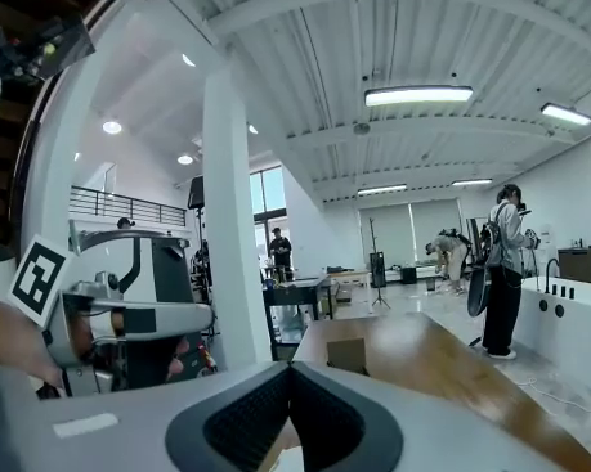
- Which one's nearer, point <395, 109> or point <223, 301>?
1: point <223, 301> 2: point <395, 109>
- 1
- What's the camera depth reading for point <435, 297>?
1: 10.7 ft 2: 18.6 ft
- 1
- camera to point <412, 185> distance pls
1: 26.3 ft 2: 14.8 ft
- 2
- Pick the nearer of point <386, 205> and point <242, 268>.
1: point <386, 205> 2: point <242, 268>
- 2
- Roughly how far is point <197, 376> from point <435, 297> in the actual scene?
1: 13.6 ft 2: 6.9 ft 3: 3.5 ft
- 1
- I'd like the distance from the camera to point <197, 376>.
1: 6.2 ft 2: 0.8 ft 3: 3.2 ft 4: 1.6 ft
- 3
